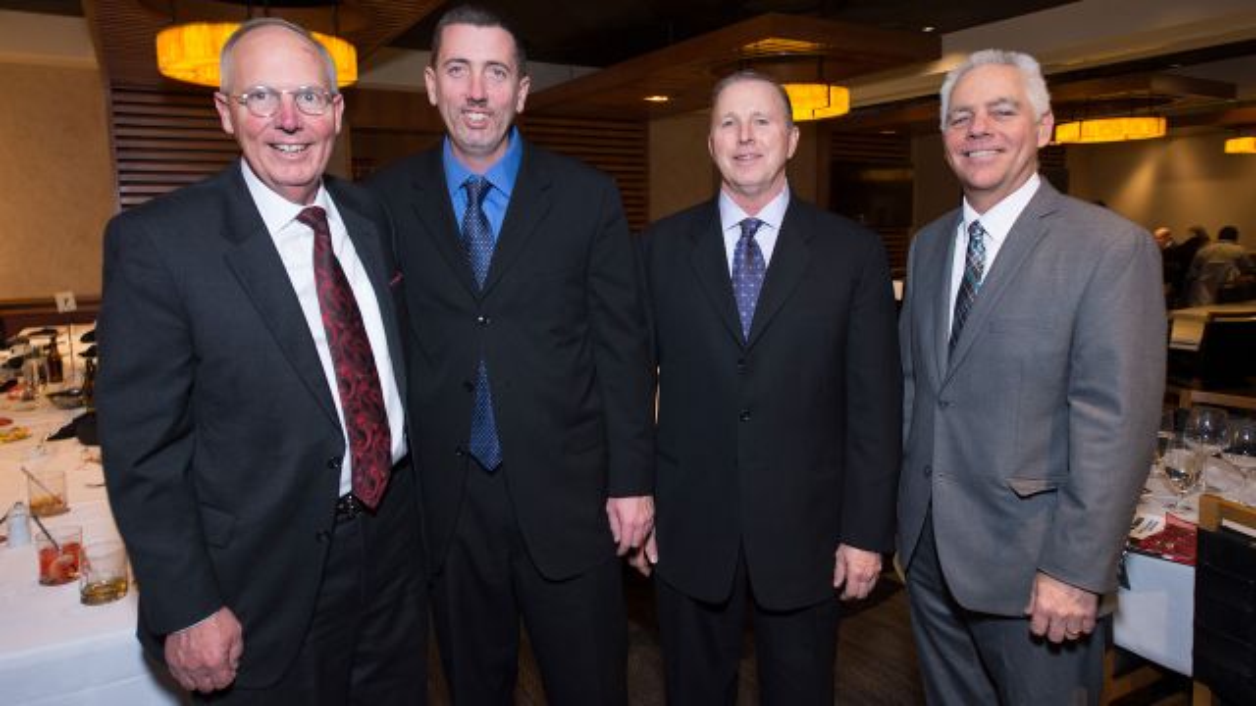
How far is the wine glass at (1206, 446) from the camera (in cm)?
296.1
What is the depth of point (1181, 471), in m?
2.719
